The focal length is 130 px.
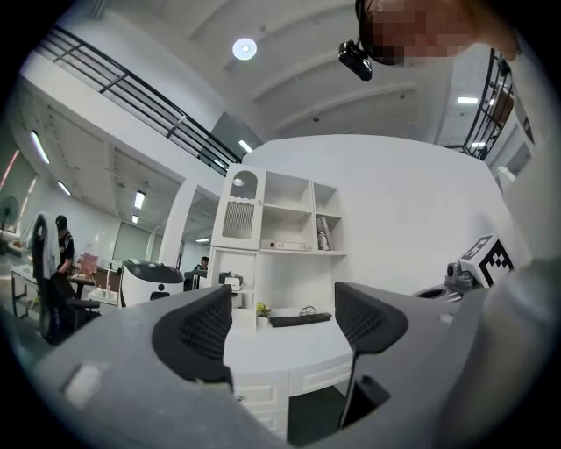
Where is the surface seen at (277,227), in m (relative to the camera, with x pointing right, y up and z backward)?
(-0.038, -0.043, -1.164)

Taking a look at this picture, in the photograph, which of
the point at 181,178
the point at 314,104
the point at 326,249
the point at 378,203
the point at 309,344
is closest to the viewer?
the point at 309,344

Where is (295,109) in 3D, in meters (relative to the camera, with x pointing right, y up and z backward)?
(0.457, 3.691, -3.508)

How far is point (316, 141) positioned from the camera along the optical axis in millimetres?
1850

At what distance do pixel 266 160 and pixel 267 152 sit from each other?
246 mm

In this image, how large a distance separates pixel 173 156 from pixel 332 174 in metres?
2.298

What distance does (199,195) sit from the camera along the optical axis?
2.364 meters

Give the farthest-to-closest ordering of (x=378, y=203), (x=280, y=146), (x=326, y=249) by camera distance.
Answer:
(x=280, y=146) > (x=378, y=203) > (x=326, y=249)

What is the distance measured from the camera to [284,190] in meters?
1.265

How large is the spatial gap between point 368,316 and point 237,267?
2.042 metres

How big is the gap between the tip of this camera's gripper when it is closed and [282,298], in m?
1.470

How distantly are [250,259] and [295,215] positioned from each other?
1.084 metres

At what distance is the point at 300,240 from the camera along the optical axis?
1.180m

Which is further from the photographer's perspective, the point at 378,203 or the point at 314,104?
the point at 314,104

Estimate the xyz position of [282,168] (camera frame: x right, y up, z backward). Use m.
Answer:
(0.015, 0.845, -1.983)

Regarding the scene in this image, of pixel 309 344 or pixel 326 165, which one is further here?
pixel 326 165

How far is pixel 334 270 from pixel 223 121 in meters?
4.368

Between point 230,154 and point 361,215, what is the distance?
10.056ft

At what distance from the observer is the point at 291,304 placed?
1272 millimetres

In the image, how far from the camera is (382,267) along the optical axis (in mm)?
861

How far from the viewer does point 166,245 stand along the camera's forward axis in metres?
1.445

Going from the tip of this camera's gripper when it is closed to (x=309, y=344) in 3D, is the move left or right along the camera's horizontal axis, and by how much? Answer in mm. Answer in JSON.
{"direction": "right", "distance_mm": 136}

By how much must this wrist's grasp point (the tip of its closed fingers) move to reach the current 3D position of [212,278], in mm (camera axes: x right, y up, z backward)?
(-421, -280, -594)

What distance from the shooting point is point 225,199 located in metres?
0.853

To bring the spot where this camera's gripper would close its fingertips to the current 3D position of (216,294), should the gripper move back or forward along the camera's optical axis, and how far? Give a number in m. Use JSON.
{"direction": "back", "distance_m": 0.040}

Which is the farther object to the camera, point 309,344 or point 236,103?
point 236,103

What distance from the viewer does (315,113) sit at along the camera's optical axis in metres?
3.518
